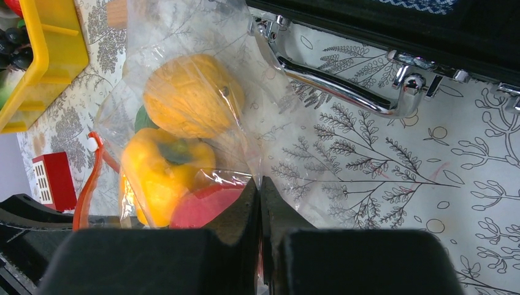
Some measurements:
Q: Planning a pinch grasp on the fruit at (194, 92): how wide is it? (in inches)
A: Looks like 2.4 inches.
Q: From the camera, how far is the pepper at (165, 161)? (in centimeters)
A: That's 18.3 centimeters.
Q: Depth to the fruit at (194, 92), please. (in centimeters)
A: It's about 17.3 centimeters away.
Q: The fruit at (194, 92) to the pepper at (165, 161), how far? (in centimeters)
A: Around 5.1 centimeters, point to point.
